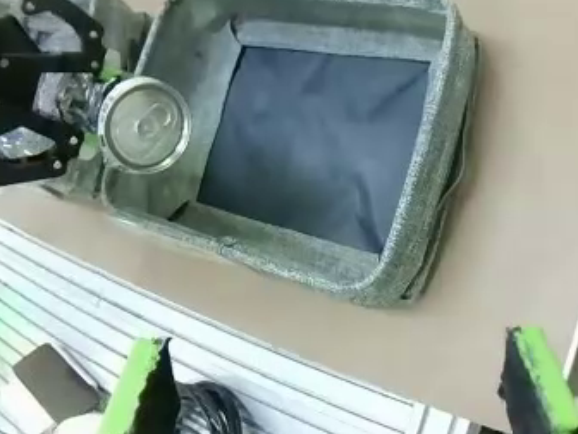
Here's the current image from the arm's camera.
Comparing the basket at pixel <439, 155> and the silver can at pixel <141, 124>, the smaller distance from the camera belongs to the silver can.
The camera depth at point <324, 155> is 52.4 centimetres.
The vector from the basket at pixel <439, 155> to the silver can at pixel <141, 124> has a length of 19.9 centimetres.
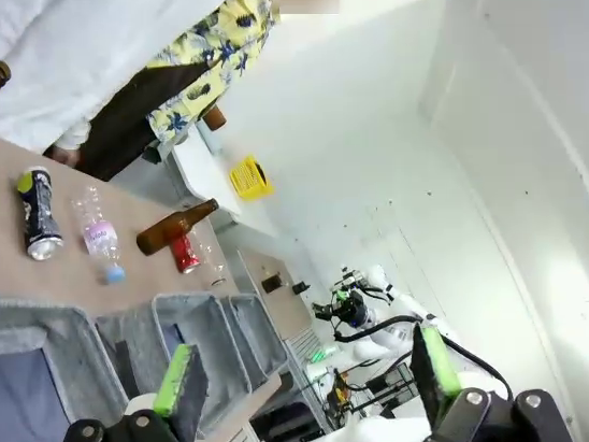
Comparing point <120, 118> and the silver can at pixel <40, 213>, the smaller distance from the camera belongs to the silver can at pixel <40, 213>.
The camera depth at point <25, 185> is 46.9 centimetres.
The vector from the silver can at pixel <40, 213> to point <120, 118> has a length of 67.6 centimetres.
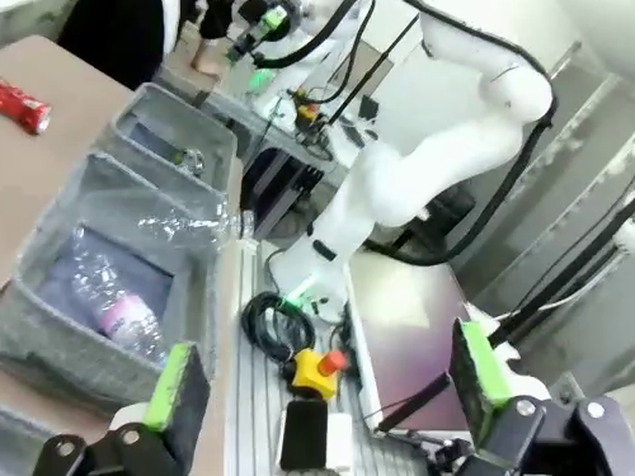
Comparing point <390, 268> and the red can at pixel <14, 104>, the smaller distance from the camera belongs to the red can at pixel <14, 104>.
The camera depth at point <309, 312> is 99.0 centimetres.
The vector from point <309, 312> to the red can at pixel <14, 104> has a length of 71.0 centimetres.
